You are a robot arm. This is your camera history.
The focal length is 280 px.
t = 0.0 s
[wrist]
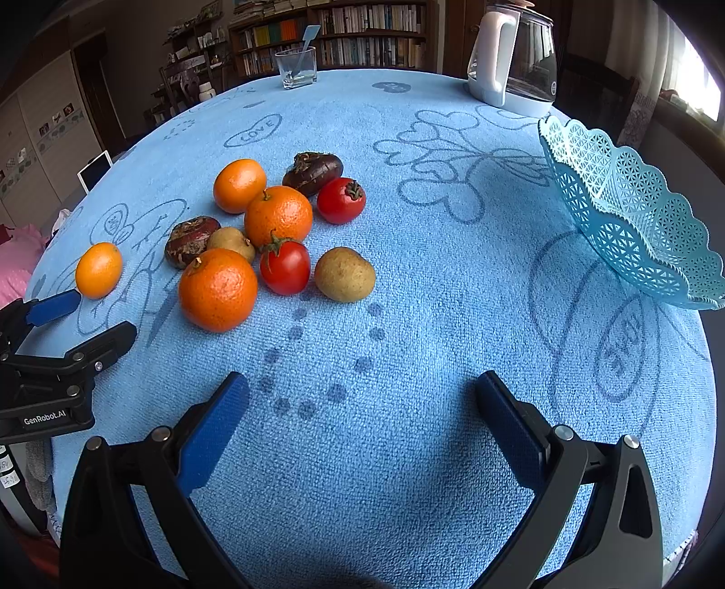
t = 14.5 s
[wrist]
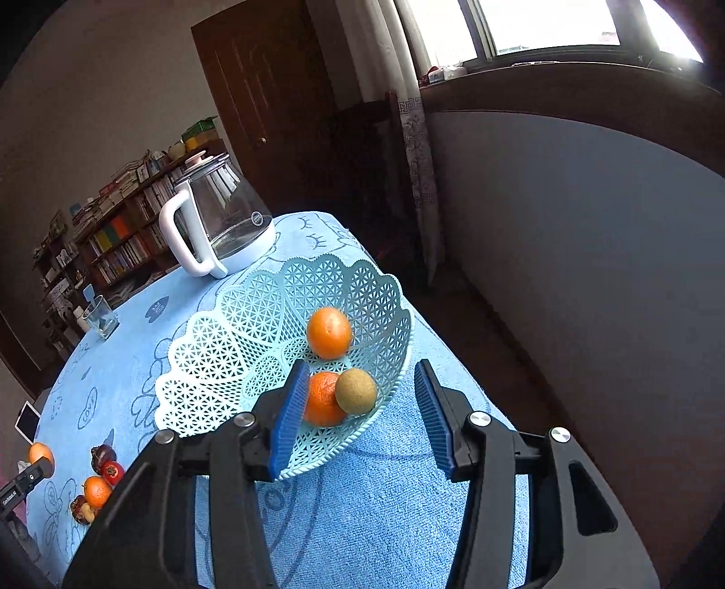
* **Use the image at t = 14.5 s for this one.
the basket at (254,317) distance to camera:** 27 cm
